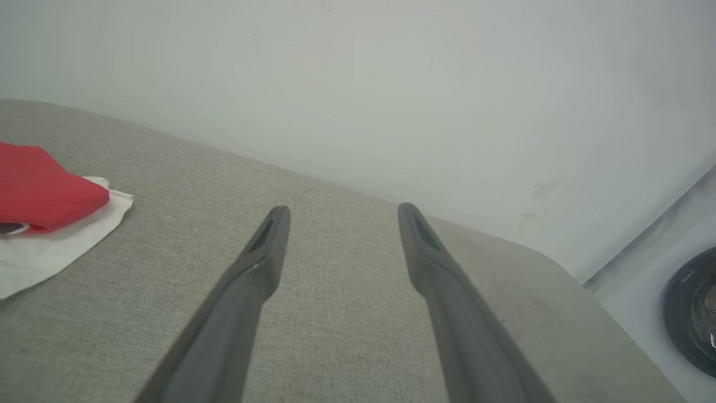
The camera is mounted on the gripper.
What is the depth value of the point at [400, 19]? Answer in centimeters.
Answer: 51.9 cm
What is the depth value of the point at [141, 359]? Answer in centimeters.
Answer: 16.6 cm
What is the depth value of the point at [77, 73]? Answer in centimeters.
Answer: 49.9 cm
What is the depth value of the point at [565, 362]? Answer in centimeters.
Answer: 33.0 cm
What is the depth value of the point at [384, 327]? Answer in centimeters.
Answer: 26.1 cm
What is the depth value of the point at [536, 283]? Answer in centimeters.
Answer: 47.4 cm
